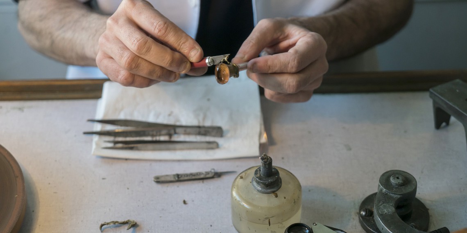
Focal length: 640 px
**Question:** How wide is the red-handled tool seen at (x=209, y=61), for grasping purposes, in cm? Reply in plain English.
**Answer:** The estimated width of the red-handled tool seen at (x=209, y=61) is 1 centimeter.

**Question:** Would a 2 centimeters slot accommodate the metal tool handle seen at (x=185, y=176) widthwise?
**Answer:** yes

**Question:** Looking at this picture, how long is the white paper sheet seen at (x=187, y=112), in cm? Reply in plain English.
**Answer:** Lengthwise, the white paper sheet seen at (x=187, y=112) comes in at around 19 centimeters.

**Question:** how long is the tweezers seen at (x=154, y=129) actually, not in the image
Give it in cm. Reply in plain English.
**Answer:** The estimate for the length of the tweezers seen at (x=154, y=129) is 15 centimeters.

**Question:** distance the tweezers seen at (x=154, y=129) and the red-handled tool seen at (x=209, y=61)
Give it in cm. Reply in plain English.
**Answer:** From the tweezers seen at (x=154, y=129) to the red-handled tool seen at (x=209, y=61) it is 13 centimeters.

